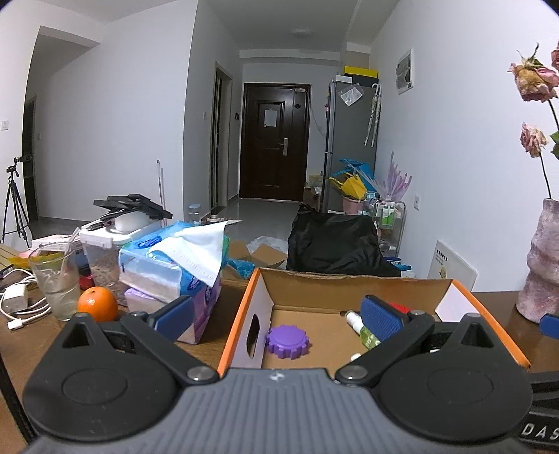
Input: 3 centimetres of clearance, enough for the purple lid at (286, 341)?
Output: nope
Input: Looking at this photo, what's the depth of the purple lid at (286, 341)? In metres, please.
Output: approximately 0.306 metres
